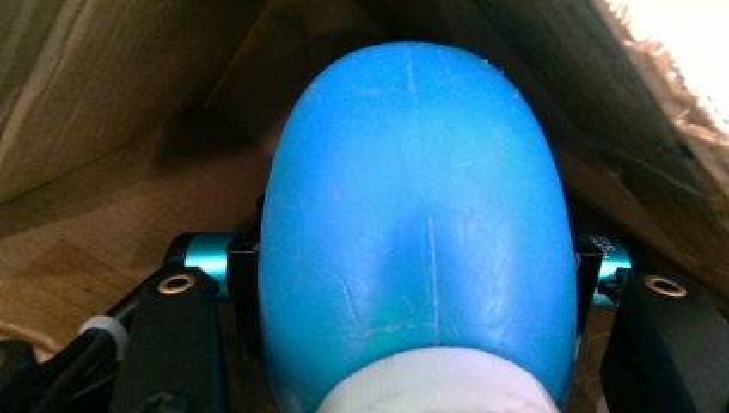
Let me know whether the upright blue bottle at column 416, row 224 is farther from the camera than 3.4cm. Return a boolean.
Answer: true
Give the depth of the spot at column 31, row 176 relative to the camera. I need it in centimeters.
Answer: 7cm
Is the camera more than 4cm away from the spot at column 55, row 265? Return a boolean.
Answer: true
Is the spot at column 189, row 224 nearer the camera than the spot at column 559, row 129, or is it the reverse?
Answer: the spot at column 559, row 129
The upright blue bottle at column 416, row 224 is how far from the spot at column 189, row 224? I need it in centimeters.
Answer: 8cm
